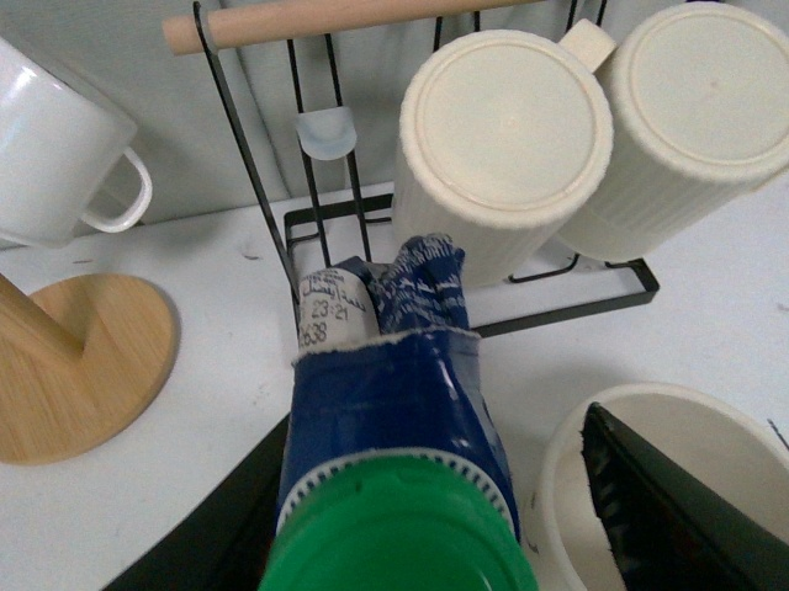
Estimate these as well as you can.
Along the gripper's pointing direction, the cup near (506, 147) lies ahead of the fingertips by 9.3 centimeters.
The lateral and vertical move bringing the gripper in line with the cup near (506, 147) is 2.9 centimeters right and 3.2 centimeters up.
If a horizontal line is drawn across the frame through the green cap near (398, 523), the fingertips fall above it.
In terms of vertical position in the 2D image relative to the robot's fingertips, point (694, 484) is further down.
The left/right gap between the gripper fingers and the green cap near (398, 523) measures 0.9 centimeters left.
